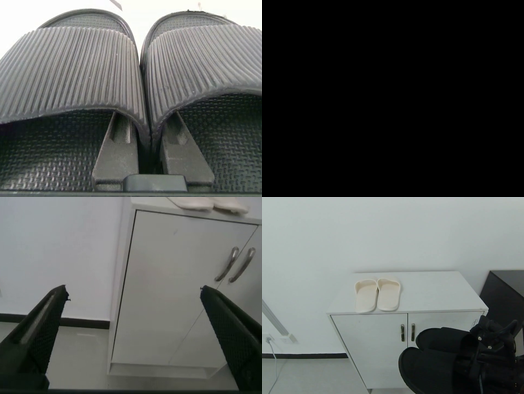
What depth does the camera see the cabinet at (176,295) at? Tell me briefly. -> Around 54.1 cm.
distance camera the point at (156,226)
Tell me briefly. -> Looks like 39.1 cm.
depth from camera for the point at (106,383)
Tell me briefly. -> Depth: 91.2 cm.
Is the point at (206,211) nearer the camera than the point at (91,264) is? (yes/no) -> yes
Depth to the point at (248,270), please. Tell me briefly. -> The point at (248,270) sits about 49.7 cm away.
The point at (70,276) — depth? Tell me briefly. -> It's about 83.6 cm away.
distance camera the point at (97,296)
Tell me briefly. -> Approximately 93.0 cm.
